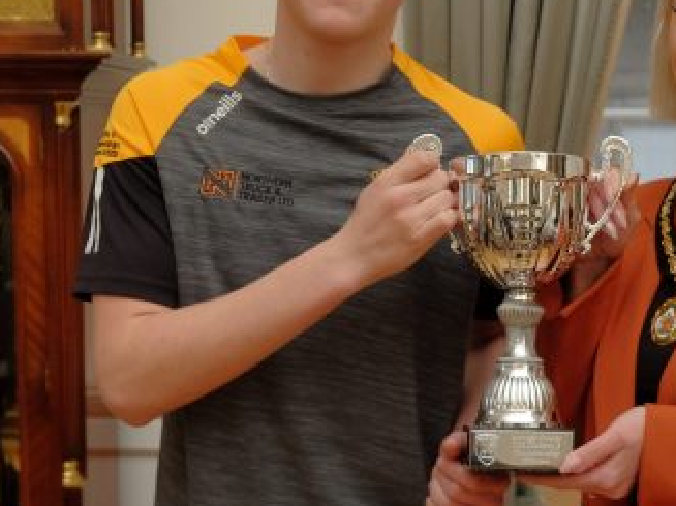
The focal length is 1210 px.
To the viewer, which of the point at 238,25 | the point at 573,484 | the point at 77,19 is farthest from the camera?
the point at 238,25

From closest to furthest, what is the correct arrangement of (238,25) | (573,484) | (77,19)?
(573,484) → (77,19) → (238,25)

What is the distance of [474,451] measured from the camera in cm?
123

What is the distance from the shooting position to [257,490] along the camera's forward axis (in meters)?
1.36

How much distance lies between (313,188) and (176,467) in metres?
0.37

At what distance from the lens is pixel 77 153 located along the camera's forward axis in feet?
7.26

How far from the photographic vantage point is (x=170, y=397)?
4.27 ft

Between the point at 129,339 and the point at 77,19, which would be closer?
the point at 129,339

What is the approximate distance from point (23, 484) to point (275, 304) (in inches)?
49.6

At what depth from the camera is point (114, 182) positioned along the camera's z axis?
1380 millimetres

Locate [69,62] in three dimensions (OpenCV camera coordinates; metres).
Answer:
(-0.47, -0.33, 2.13)

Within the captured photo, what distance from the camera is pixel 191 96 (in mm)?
1410

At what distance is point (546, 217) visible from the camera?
1285 millimetres

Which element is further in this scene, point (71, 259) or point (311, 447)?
point (71, 259)

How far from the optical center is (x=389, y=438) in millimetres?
1350

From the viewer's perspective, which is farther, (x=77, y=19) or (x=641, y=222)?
(x=77, y=19)

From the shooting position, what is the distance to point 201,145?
1377 millimetres

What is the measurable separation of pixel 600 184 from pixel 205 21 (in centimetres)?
143

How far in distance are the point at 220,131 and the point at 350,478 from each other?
418 millimetres

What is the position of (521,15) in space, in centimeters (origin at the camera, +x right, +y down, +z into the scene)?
(36, -46, 232)

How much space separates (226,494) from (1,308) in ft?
3.52

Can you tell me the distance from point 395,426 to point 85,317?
3.77ft

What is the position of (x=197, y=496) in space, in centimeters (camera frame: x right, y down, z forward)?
(-16, 28, 138)
